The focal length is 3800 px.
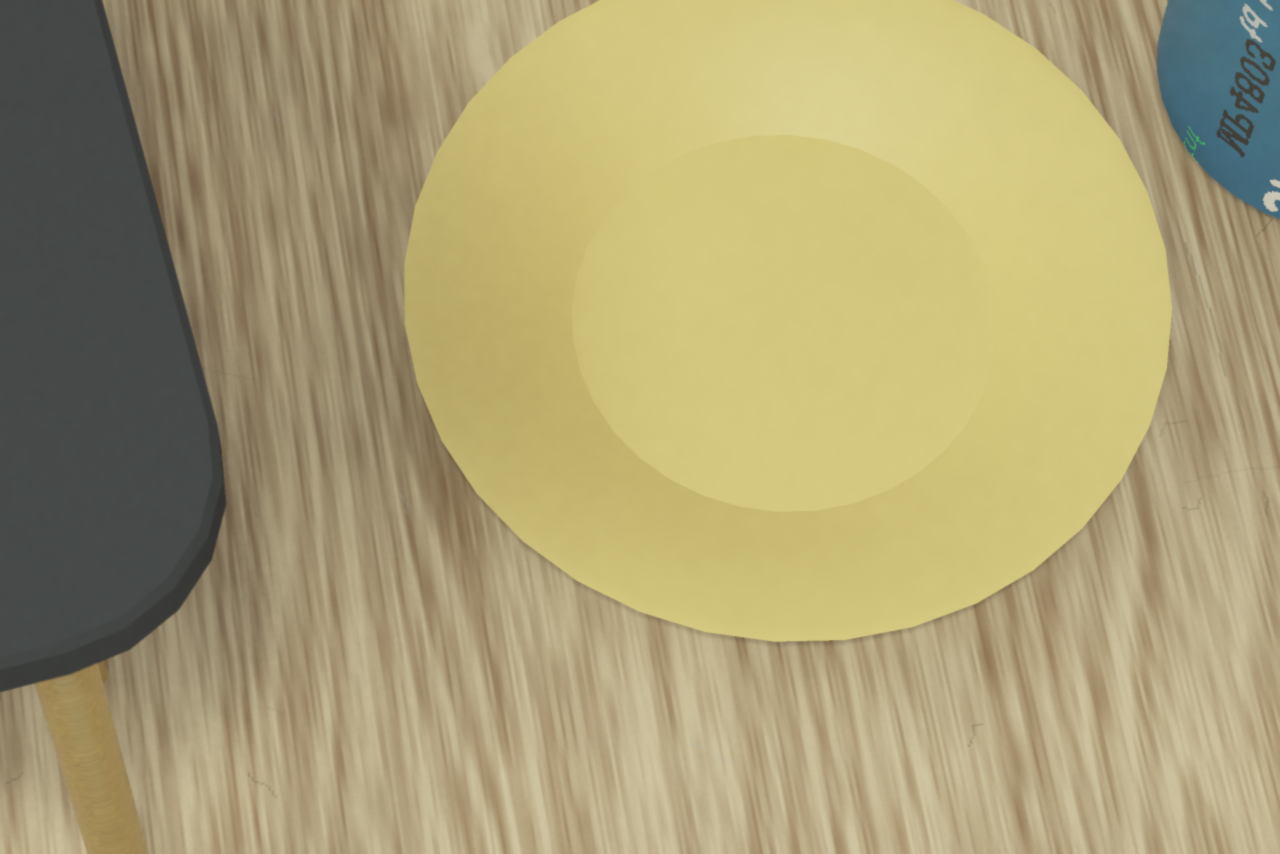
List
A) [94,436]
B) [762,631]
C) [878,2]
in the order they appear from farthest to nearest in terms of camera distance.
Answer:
[878,2], [762,631], [94,436]

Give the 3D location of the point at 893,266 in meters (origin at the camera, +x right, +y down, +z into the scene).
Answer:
(0.053, -0.033, 0.787)

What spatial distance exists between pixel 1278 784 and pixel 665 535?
130 millimetres

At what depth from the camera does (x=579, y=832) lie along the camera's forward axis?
0.736 metres

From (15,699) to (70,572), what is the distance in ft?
1.122

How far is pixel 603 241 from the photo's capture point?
2.586 feet

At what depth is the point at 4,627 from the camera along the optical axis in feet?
1.337

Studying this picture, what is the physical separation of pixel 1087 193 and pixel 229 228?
0.178 metres

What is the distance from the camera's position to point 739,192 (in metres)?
0.794

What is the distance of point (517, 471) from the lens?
75.2cm

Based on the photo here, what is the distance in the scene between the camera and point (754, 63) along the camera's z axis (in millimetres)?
800

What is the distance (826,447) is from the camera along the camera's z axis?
2.523 ft

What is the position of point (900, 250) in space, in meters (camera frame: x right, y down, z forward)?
(0.054, -0.037, 0.789)

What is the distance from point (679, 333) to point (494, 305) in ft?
0.127

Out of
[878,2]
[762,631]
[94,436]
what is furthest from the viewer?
[878,2]

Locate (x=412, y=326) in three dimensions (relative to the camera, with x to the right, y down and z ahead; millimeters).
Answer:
(-46, -20, 763)

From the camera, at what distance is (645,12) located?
0.798 meters

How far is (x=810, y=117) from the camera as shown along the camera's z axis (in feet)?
2.625

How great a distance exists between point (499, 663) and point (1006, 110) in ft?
0.522

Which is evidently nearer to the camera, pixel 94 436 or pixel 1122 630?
pixel 94 436

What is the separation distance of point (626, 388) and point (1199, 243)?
0.126 meters
